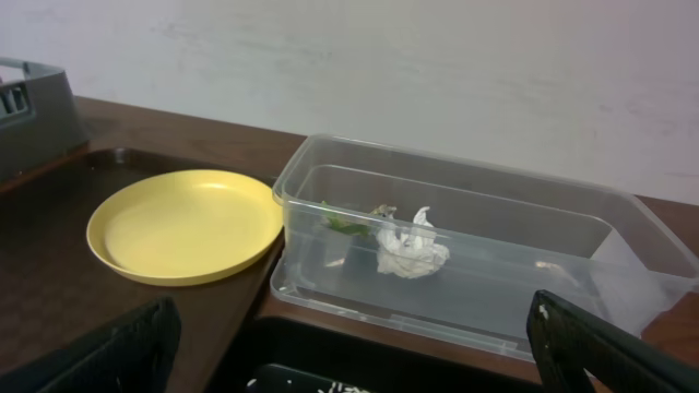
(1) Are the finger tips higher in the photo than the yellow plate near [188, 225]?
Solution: No.
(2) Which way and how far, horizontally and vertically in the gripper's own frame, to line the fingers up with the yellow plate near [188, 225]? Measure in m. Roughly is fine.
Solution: To center the yellow plate near [188, 225] on the tool axis, the gripper moves 0.17 m to the left and 0.11 m down.
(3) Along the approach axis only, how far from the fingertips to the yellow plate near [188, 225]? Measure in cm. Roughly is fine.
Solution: 25 cm.
